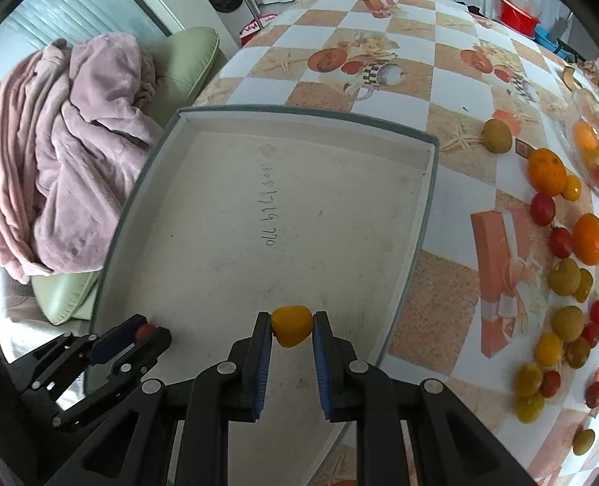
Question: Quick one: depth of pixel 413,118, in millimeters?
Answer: Depth: 167 mm.

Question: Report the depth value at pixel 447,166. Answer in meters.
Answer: I'd estimate 0.150 m.

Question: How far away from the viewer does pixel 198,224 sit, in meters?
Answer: 0.182 m.

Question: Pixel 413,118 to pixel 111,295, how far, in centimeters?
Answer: Roughly 29.1 cm.

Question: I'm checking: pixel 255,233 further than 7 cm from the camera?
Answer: Yes.

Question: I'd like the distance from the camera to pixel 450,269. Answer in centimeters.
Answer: It's roughly 13.2 cm from the lens.

